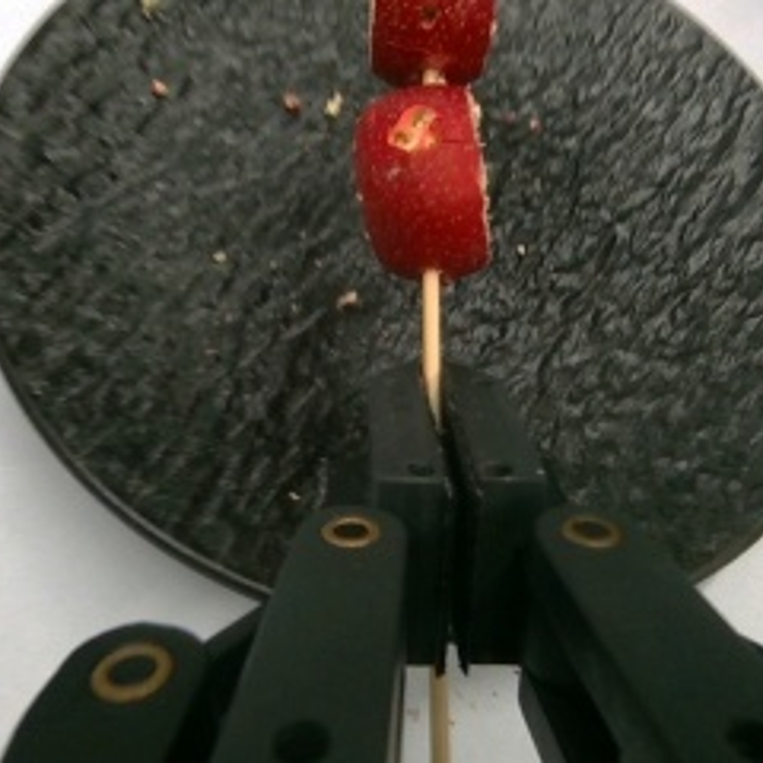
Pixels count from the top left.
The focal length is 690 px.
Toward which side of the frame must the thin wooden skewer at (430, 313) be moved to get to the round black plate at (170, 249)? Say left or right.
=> left
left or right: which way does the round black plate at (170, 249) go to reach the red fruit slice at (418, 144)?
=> right
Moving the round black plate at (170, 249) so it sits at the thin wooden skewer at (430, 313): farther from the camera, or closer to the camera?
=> closer
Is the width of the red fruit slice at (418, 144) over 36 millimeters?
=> nope
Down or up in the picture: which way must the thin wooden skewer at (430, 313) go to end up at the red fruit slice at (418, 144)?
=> up
